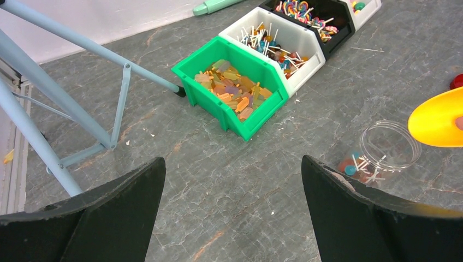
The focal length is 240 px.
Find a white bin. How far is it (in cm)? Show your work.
Position in the image: (296, 38)
Edges: (245, 15), (312, 74)
Apparent span = sqrt((312 - 245)^2 + (74 - 15)^2) = 89 px
Real span ≈ 18.7 cm
Distance from the camera = focal length * real span / apparent span = 240 * 18.7 / 89 = 50.4 cm
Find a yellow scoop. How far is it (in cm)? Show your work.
Position in the image: (433, 128)
Edges: (435, 96), (435, 146)
Apparent span = 146 - 96 = 50 px
Real span ≈ 5.4 cm
Distance from the camera = focal length * real span / apparent span = 240 * 5.4 / 50 = 25.9 cm
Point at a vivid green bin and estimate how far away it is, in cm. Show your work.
Position in the image: (219, 49)
Edges: (197, 50), (267, 119)
Apparent span = sqrt((267 - 197)^2 + (119 - 50)^2) = 98 px
Real span ≈ 18.3 cm
Distance from the camera = focal length * real span / apparent span = 240 * 18.3 / 98 = 44.8 cm
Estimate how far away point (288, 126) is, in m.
0.433
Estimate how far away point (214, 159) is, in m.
0.409
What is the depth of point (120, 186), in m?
0.094
